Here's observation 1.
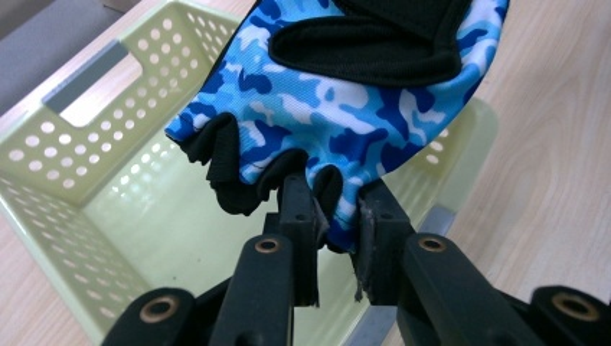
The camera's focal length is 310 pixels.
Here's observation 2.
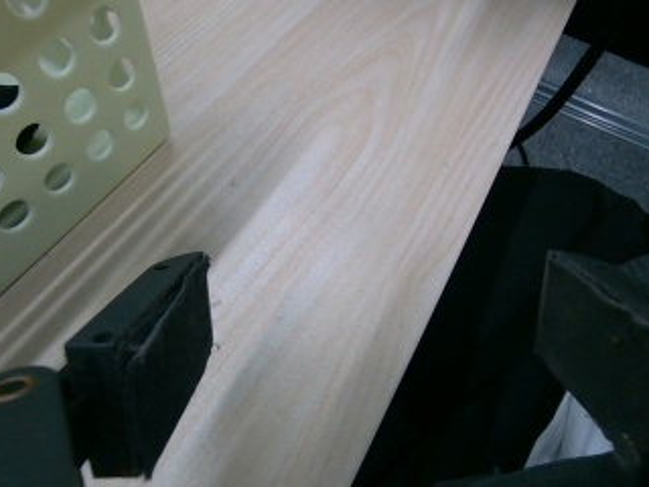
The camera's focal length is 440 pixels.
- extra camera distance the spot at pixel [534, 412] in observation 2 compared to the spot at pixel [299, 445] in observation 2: 10 cm
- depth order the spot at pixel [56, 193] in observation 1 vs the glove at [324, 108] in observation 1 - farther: the spot at pixel [56, 193] in observation 1
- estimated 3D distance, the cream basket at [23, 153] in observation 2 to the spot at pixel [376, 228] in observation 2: 10 cm
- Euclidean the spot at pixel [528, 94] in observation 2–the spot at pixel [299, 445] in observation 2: 17 cm
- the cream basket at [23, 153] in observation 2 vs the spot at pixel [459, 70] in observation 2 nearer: the cream basket at [23, 153] in observation 2
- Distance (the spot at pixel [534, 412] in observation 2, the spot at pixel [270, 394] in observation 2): 16 cm
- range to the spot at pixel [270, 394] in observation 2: 12 cm
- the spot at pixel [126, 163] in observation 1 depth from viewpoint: 30 cm
